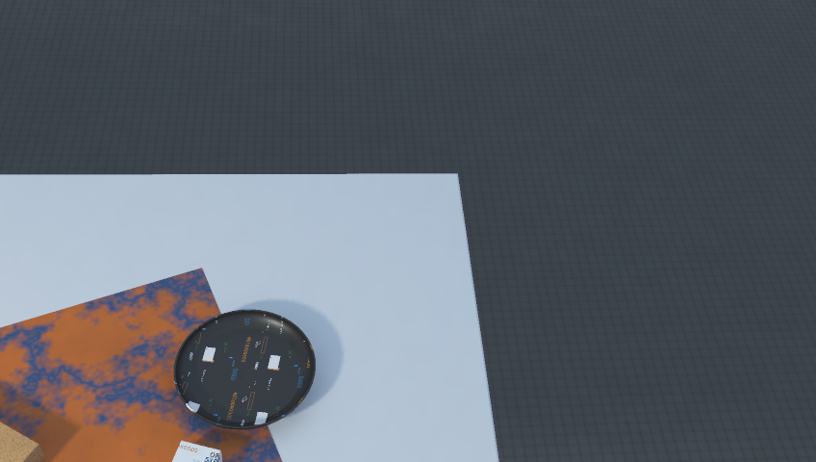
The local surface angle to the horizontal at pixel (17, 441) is 0°.
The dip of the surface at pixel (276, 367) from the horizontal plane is 0°.
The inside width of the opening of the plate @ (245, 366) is 5 inches.
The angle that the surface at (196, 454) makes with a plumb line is 90°.
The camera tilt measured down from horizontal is 49°.
